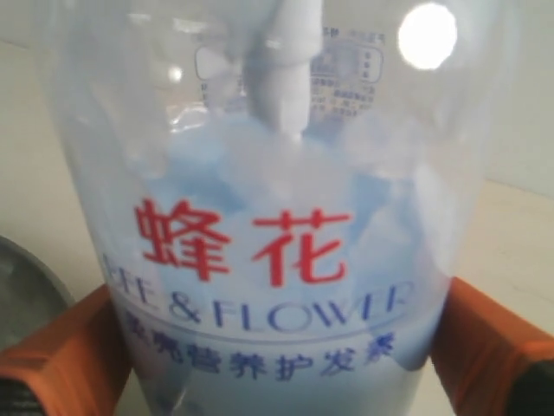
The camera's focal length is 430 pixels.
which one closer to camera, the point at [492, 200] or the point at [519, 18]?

point at [519, 18]

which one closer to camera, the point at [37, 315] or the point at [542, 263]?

point at [37, 315]

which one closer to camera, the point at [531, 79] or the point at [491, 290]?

point at [491, 290]

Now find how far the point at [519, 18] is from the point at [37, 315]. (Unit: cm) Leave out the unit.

36.6

